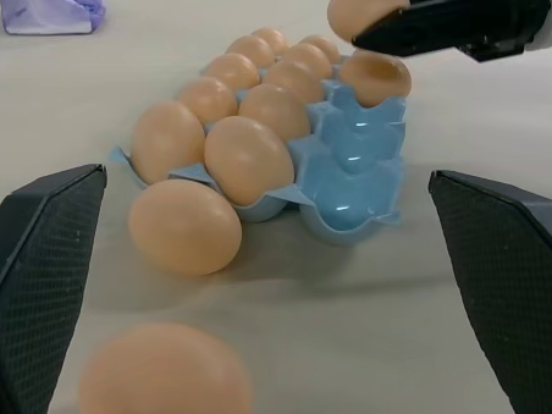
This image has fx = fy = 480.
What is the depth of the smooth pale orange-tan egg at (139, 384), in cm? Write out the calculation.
True size ≈ 4.8 cm
Endpoints: (79, 384), (249, 384)
Apparent size = 249 - 79 = 170 px
Distance = focal length · true size / apparent size = 480 · 4.8 / 170 = 13.6 cm
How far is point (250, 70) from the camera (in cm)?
31.4
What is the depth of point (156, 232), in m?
0.197
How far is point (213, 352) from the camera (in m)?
0.136
